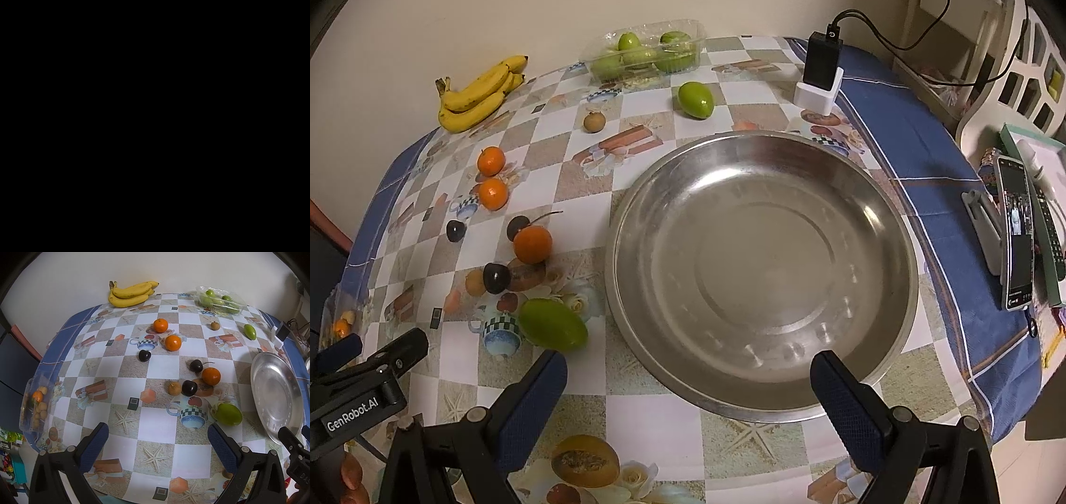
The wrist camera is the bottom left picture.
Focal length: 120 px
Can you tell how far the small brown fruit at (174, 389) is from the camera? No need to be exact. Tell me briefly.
21cm, roughly.
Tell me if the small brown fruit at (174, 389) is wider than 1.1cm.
yes
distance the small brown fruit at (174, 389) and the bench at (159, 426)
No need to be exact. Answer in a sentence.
That's roughly 7cm.
